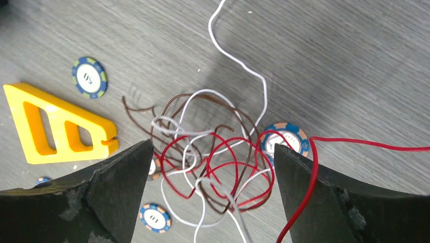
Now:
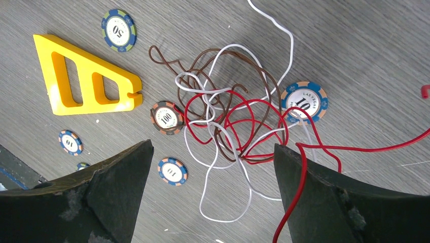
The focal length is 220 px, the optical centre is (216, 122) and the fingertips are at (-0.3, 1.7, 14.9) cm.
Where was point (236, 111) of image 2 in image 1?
[216, 155]
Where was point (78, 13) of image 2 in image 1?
[49, 61]
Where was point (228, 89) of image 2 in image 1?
[211, 131]
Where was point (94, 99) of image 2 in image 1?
[68, 147]
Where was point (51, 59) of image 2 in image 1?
[23, 109]
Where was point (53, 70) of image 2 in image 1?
[25, 119]
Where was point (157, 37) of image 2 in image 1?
[128, 82]
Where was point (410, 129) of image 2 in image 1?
[400, 169]
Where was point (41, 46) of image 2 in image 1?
[12, 96]
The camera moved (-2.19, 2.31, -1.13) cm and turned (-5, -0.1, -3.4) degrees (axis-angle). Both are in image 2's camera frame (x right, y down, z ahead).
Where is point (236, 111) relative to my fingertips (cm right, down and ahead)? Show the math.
Match in image 1: (216, 155)
Lens distortion: small
Without the rotation = (216, 155) rotated by (5, 0.1, 3.4) degrees = (215, 136)
Disparity in y = 136 - 111 = 25 px
Pixels from centre = 136 - 122 = 14 px
Depth = (focal length · move down - pixels from centre · move ahead) / disparity = (220 · 2.31 - 14 · (-1.13)) / 25 = (508.2 - (-15.82)) / 25 = 524.02 / 25 = 21.0 cm
Right of the camera = (x - centre x) · depth / focal length = (236 - 216) · 21.0 / 220 = 1.9 cm
Down from the camera = (y - centre y) · depth / focal length = (111 - 122) · 21.0 / 220 = -1.1 cm
Offset = (right, down, depth) - fingertips = (1.9, -1.1, 21.0) - (-0.3, 1.7, 14.9) = (2.2, -2.8, 6.1) cm
Between the fingers? no
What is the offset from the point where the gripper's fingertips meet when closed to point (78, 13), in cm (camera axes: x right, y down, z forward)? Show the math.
Match in image 1: (49, 61)
Lens distortion: small
Without the rotation = (49, 61) rotated by (5, 0.1, 3.4) degrees = (49, 30)
Disparity in x = 49 - 78 = -29 px
Pixels from centre = 49 - 216 = -167 px
Depth = (focal length · move right - pixels from centre · move ahead) / disparity = (220 · (-2.19) - (-167) · (-1.13)) / (-29) = (-481.8 - 188.71) / (-29) = -670.51 / (-29) = 23.1 cm
Right of the camera ≈ -14.7 cm
Down from the camera ≈ -11.6 cm
Offset = (right, down, depth) - fingertips = (-14.7, -11.6, 23.1) - (-0.3, 1.7, 14.9) = (-14.4, -13.3, 8.2) cm
Between the fingers? no
